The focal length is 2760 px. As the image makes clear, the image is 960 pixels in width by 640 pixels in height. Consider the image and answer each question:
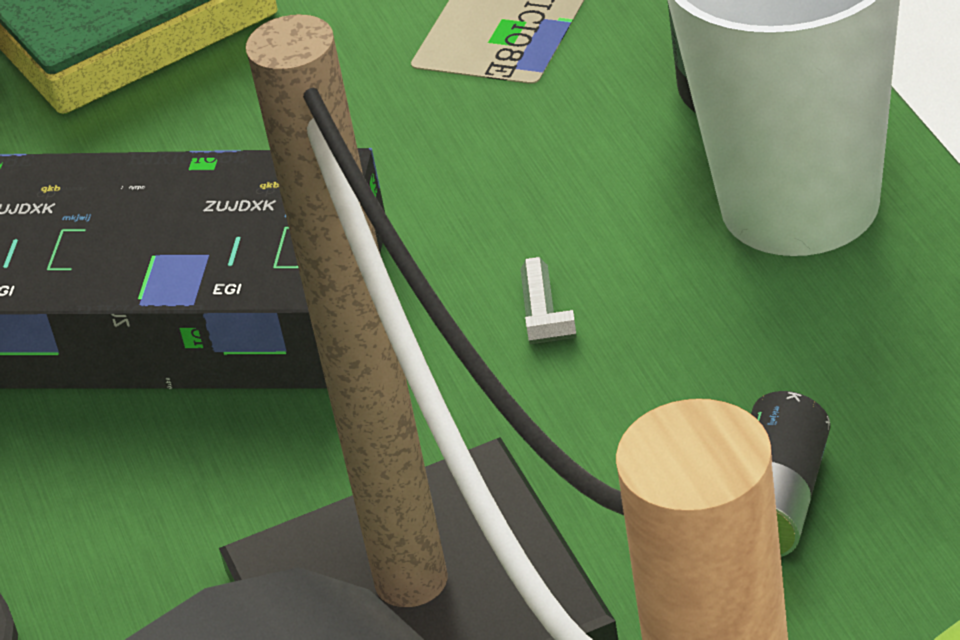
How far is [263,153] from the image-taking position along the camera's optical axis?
39.26 inches

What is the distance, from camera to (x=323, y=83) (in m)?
0.723

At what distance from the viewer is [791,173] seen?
0.943 m

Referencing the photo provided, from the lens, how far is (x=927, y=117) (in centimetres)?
200.9

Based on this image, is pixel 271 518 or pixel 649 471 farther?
pixel 271 518

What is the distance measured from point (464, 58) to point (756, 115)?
19.0cm

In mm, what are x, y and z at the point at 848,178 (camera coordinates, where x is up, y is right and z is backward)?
(49, 127, -951)

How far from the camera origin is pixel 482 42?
1090mm

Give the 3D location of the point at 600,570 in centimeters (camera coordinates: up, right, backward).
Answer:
(-8.0, 3.8, -87.8)

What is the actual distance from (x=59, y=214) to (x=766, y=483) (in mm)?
542

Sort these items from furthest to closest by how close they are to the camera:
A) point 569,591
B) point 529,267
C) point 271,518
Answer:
point 529,267, point 271,518, point 569,591

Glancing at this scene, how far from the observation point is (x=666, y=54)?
1069 millimetres

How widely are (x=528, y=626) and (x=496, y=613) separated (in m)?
0.012

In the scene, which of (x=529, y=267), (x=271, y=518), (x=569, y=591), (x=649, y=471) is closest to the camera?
(x=649, y=471)

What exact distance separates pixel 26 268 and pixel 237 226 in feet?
0.247

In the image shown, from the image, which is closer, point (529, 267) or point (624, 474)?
point (624, 474)

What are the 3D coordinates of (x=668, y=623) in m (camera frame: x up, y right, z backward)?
(-0.056, 0.034, -0.506)

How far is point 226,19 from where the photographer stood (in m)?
1.109

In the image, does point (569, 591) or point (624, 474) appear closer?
point (624, 474)

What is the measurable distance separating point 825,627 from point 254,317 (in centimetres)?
22.4

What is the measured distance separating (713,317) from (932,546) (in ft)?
0.429

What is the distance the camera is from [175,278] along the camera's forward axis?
0.953m

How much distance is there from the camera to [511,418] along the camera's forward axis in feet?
2.039
